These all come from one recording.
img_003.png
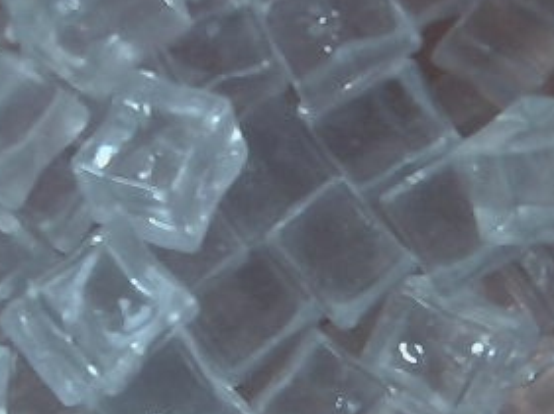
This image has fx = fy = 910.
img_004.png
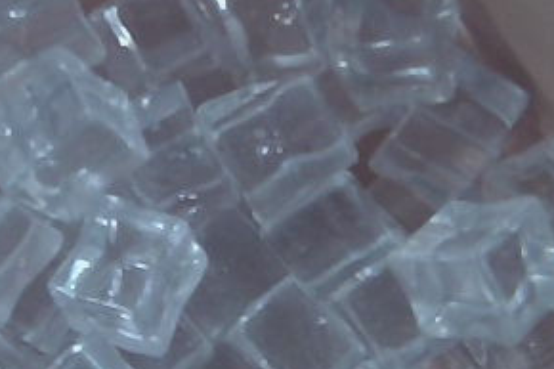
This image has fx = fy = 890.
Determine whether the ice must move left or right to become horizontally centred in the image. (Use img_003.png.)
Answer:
Right.
